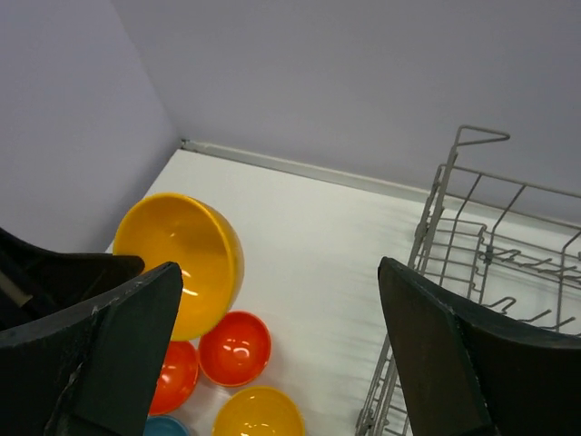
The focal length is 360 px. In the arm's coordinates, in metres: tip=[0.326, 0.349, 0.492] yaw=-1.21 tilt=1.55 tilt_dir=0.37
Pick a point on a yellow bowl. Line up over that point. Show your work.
Yellow bowl: at (166, 227)
Spot straight below the gripper: (329, 433)
Error right in the image ≈ -0.110 m
Error up in the image ≈ 0.101 m
Image right, in the arm's axes = (cos(yaw), sin(yaw)) = (cos(-1.21), sin(-1.21)) = (0.353, -0.936)
Image up, in the arm's axes = (-sin(yaw), cos(yaw)) = (0.936, 0.353)
Move = error right × image right + error up × image up = -0.110 × (0.353, -0.936) + 0.101 × (0.936, 0.353) = (0.056, 0.139) m
Target = tip + move = (0.326, 0.349) + (0.056, 0.139) = (0.382, 0.488) m
Length of the move = √(0.056² + 0.139²) = 0.150 m
Already lined up (within 0.02 m)? 0.150 ≥ 0.02, so no
